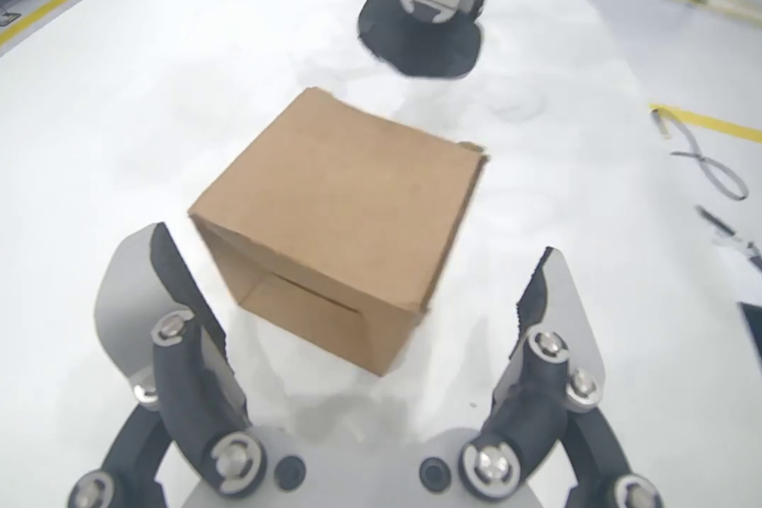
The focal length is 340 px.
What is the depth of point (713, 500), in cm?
13.8
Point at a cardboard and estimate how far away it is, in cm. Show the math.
Position in the image: (330, 226)
Edge pixels: (218, 178), (441, 266)
Span in the image = sqrt((441 - 218)^2 + (266 - 178)^2) = 240 px
Actual span: about 7.9 cm
Distance = focal length * actual span / span in the image = 340 * 7.9 / 240 = 11.2 cm
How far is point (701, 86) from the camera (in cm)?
151.9
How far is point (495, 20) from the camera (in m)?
0.389
